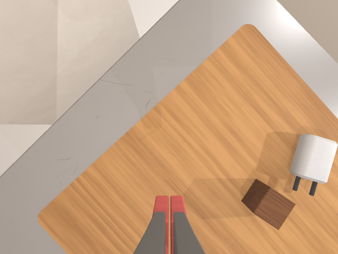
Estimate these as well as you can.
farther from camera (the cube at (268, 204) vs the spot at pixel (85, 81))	the spot at pixel (85, 81)
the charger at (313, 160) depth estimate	188mm
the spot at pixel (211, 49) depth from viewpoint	206mm
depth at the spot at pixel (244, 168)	207mm
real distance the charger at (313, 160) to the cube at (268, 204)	67mm
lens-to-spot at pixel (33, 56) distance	488mm
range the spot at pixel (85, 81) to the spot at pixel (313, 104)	799mm
